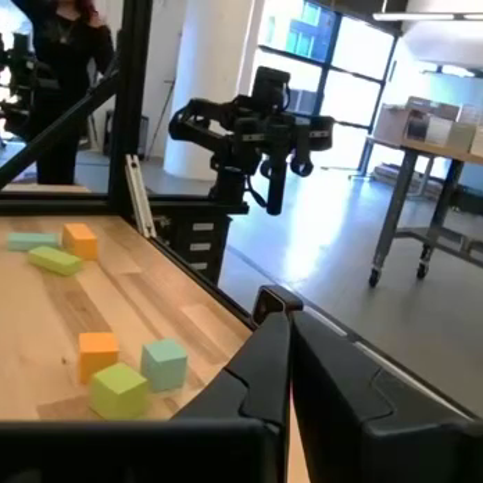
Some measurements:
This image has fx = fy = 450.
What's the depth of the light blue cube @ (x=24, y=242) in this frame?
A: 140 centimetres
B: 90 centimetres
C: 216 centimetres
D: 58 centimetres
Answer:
D
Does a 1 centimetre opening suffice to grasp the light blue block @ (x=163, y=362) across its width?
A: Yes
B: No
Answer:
B
